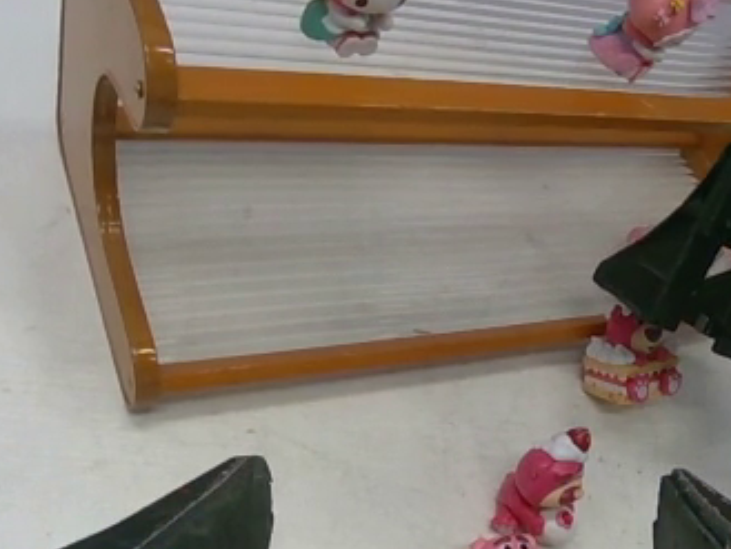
Q1. From where this photo was taken, how far away is pixel x=247, y=107?
A1. The camera is 35.1 centimeters from pixel x=247, y=107.

Q2. Please tell me the depth of pixel x=374, y=90 as seen from the camera.
A2. It's roughly 37.5 centimeters from the lens.

Q3. Please estimate how far pixel x=661, y=105 lies from pixel x=247, y=107.
A3. ~21.7 centimeters

Q4. I want to know how far pixel x=709, y=56 is from pixel x=523, y=16.
A4. Approximately 12.9 centimeters.

Q5. Pixel x=374, y=461 from pixel x=305, y=74, distance?
A5. That's roughly 19.3 centimeters.

Q6. Give me the range from the camera to pixel x=305, y=74.
A6. Its depth is about 36.7 centimeters.

